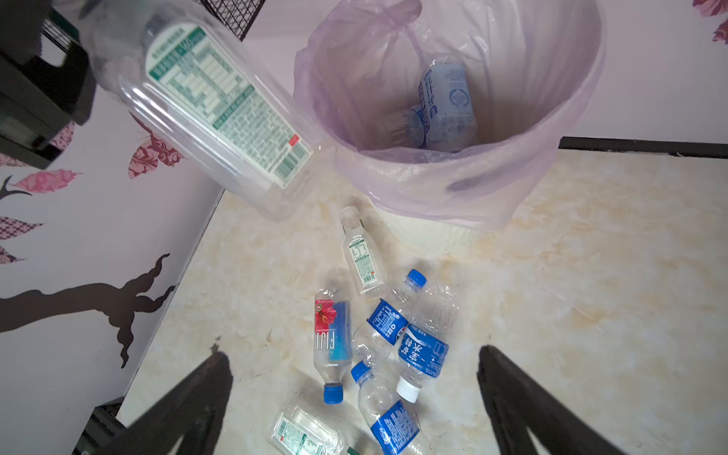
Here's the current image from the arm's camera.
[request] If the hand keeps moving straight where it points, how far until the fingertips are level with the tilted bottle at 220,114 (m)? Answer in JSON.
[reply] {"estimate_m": 0.071}
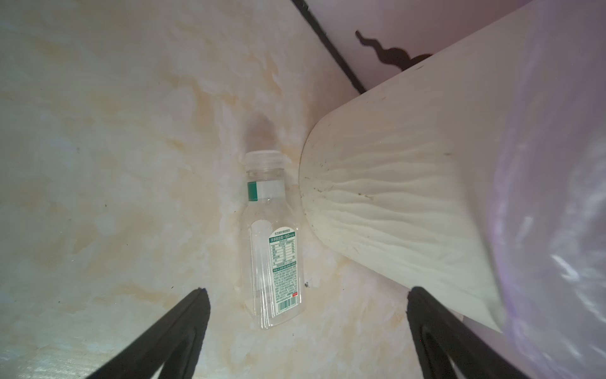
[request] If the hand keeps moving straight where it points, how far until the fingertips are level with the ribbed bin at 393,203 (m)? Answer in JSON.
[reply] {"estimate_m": 0.075}
